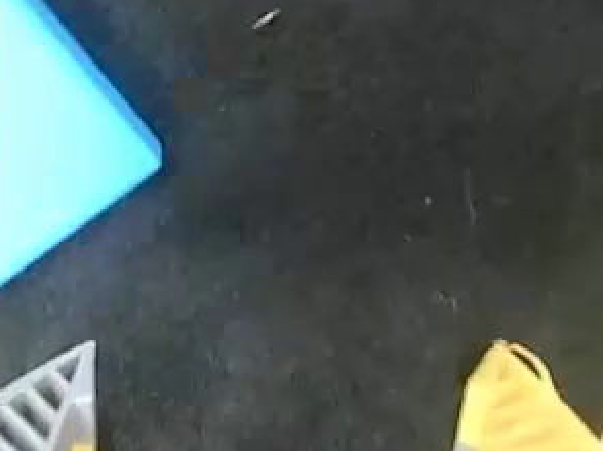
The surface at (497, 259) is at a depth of 145 millimetres.
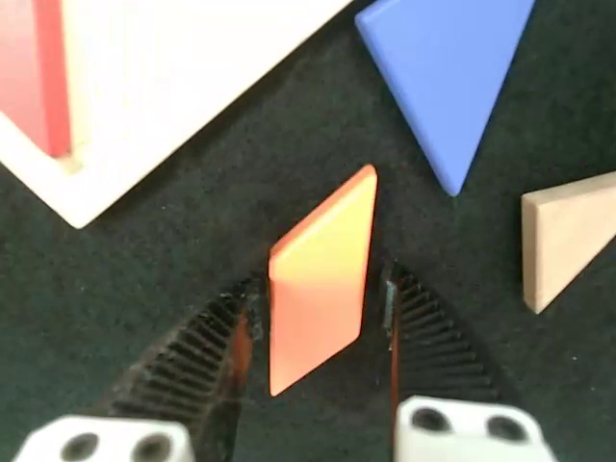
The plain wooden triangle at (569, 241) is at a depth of 113 millimetres.
